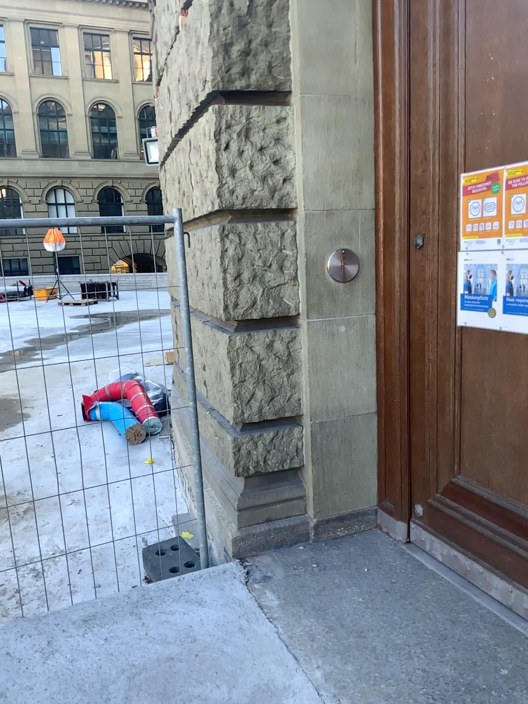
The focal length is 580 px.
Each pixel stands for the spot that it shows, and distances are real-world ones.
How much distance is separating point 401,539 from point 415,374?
0.85 meters

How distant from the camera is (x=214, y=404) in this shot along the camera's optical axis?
287 centimetres

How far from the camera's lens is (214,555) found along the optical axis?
3.02m

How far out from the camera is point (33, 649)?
2262mm

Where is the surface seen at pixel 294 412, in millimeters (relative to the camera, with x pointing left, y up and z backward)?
(-155, -337, -2873)

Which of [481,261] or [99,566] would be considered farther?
[99,566]

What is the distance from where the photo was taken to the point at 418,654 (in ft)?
6.91

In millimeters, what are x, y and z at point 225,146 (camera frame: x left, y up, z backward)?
(169, 897, -2631)

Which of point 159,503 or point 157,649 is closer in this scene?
point 157,649

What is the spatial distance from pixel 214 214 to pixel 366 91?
92 cm

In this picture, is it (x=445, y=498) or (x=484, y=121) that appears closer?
(x=484, y=121)

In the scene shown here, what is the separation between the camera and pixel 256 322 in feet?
9.12

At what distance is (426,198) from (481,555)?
153 cm

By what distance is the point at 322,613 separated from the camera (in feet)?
7.77

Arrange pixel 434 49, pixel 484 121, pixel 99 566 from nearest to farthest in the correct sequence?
1. pixel 484 121
2. pixel 434 49
3. pixel 99 566

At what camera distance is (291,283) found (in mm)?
2787

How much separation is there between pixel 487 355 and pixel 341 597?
46.5 inches

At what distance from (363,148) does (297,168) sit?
35cm

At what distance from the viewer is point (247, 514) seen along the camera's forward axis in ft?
9.69

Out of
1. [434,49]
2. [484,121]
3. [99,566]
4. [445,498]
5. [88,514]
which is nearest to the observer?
[484,121]

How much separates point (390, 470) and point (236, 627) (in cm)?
110

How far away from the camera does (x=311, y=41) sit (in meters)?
2.60

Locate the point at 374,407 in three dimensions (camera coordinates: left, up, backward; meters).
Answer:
(-0.57, -0.32, -2.98)
